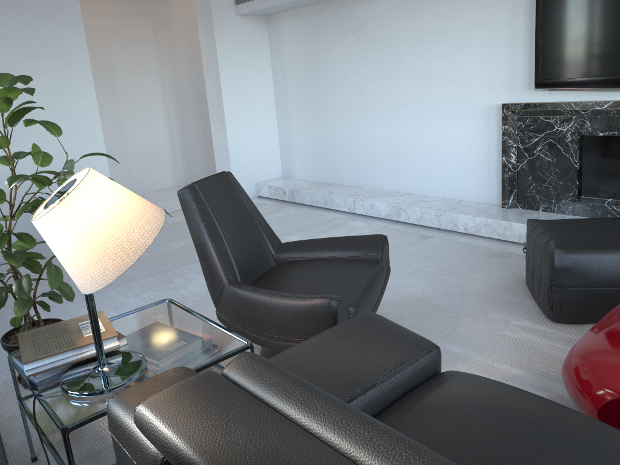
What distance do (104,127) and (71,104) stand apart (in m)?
1.83

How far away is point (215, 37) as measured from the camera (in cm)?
531

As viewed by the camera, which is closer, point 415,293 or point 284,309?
point 284,309

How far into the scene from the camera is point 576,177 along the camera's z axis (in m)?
3.58

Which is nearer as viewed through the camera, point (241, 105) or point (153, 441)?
point (153, 441)

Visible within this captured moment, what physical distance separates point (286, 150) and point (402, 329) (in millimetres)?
4402

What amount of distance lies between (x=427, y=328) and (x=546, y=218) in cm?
160

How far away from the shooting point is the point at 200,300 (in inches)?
124

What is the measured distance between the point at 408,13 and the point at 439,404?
3637mm

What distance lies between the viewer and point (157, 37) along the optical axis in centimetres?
657

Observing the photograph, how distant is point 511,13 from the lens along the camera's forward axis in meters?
3.70

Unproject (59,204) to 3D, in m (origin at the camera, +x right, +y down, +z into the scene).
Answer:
(-0.63, -0.02, 1.36)

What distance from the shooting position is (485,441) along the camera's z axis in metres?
1.24

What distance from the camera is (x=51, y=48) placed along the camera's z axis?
4357 millimetres

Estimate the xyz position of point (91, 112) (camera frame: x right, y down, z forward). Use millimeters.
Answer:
(-1886, -850, 4624)

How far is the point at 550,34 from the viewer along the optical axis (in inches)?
135

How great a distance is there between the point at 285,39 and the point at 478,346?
408 cm

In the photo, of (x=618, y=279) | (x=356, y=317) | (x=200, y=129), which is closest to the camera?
(x=356, y=317)

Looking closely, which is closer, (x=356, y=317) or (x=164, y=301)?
(x=356, y=317)

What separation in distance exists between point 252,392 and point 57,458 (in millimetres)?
775

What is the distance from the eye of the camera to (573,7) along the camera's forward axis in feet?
10.8

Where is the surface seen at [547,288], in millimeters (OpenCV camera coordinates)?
(1113, 363, 2512)

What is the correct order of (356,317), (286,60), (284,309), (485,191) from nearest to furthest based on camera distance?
1. (356,317)
2. (284,309)
3. (485,191)
4. (286,60)
